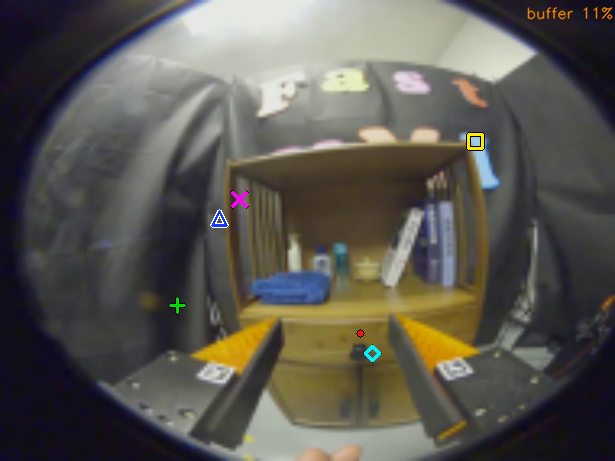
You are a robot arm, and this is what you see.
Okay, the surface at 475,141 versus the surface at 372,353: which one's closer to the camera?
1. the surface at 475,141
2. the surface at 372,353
2.
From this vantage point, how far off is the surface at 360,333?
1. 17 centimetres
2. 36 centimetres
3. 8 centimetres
2.
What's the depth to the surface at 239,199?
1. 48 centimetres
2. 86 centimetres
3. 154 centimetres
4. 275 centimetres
2.
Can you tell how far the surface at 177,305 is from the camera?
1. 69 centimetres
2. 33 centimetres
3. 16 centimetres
1.
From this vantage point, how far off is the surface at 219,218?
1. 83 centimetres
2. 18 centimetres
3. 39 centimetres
1.
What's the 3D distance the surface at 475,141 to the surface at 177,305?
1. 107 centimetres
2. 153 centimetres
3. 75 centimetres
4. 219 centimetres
2.
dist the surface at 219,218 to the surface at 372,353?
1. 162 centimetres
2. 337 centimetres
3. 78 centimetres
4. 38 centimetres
3.
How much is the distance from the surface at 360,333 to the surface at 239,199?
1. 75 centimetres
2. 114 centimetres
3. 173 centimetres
1.
